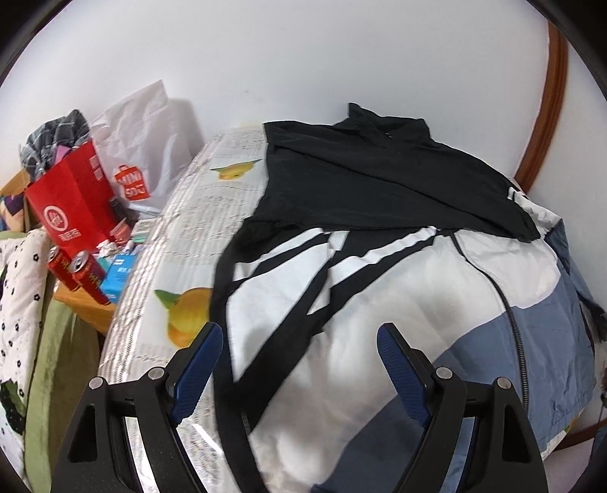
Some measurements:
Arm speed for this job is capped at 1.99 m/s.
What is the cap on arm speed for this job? 1.99 m/s
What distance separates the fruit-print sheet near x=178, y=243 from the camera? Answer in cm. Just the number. 24.6
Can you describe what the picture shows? A black, white and blue-grey jacket is spread over a patterned cloth in front of two gripper arms, with shopping bags and red cans off to the left.
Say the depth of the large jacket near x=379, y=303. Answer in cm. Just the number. 20.0
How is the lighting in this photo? Bright and fairly even
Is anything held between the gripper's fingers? No, the fingers are open and hold nothing.
